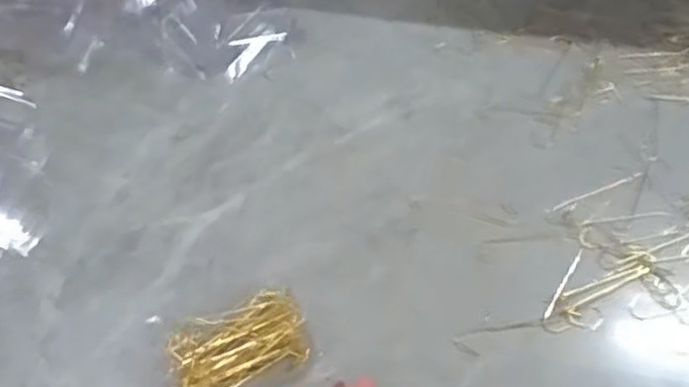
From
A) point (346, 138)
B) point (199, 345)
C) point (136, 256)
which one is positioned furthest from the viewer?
point (346, 138)

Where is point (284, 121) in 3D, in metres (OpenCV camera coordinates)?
(-0.040, -0.048, 0.476)

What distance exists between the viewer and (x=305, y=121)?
1.565 feet

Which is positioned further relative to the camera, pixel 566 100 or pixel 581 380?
pixel 566 100

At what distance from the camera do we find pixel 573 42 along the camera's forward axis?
1.678 ft

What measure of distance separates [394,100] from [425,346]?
0.180 metres

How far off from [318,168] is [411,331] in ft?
0.405

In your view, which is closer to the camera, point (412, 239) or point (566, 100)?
point (412, 239)

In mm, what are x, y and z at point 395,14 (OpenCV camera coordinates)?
(38, -135, 541)

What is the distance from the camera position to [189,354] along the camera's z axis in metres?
0.368

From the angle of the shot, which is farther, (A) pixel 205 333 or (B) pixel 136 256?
(B) pixel 136 256

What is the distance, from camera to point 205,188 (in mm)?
449

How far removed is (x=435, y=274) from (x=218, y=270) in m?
0.125

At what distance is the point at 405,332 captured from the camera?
0.390m

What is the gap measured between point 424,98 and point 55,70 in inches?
10.21

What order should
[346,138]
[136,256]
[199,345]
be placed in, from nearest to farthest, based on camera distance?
[199,345] < [136,256] < [346,138]

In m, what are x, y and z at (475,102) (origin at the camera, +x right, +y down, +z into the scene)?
(0.089, -0.062, 0.487)

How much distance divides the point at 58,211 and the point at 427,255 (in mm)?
230

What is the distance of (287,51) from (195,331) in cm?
22.1

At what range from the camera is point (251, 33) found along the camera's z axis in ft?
1.670

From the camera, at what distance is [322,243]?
0.422 metres

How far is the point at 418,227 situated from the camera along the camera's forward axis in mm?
432

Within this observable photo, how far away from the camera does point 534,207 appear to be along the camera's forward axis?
437 mm
